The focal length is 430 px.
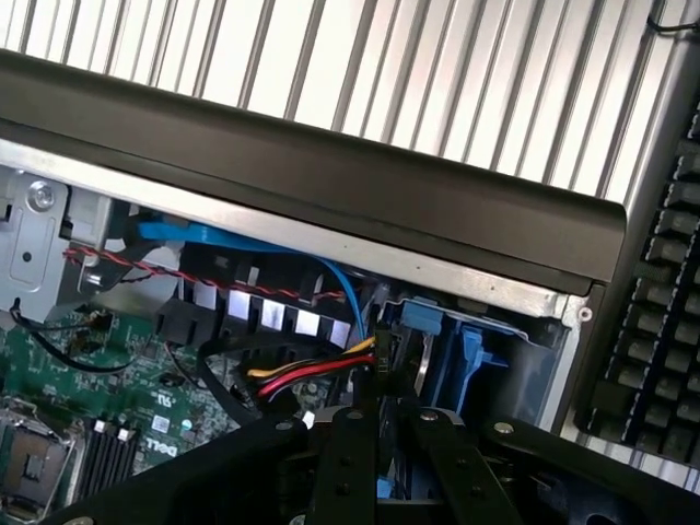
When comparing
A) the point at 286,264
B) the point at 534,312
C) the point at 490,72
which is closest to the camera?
the point at 534,312

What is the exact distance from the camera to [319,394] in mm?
323

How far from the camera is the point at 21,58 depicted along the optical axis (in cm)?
18.3

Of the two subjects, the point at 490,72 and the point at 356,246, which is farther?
the point at 490,72

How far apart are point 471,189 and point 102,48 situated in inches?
14.13

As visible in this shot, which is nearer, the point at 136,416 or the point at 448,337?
the point at 448,337

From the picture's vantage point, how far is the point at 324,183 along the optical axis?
162mm

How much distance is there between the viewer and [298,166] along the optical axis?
163 mm

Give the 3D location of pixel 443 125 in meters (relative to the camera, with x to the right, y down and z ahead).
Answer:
(0.072, -0.110, 0.332)

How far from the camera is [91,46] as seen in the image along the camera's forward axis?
0.359 meters

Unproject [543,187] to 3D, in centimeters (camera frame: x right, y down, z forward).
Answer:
(7.2, -3.0, 16.0)

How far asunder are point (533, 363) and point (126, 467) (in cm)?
32.4

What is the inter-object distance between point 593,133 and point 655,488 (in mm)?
307

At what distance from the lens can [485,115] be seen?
0.328 m

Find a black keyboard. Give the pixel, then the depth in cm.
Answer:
(656, 350), 28.1 cm

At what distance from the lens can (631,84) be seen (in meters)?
0.316

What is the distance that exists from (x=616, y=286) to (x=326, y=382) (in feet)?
0.716

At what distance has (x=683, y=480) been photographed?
31.7 cm
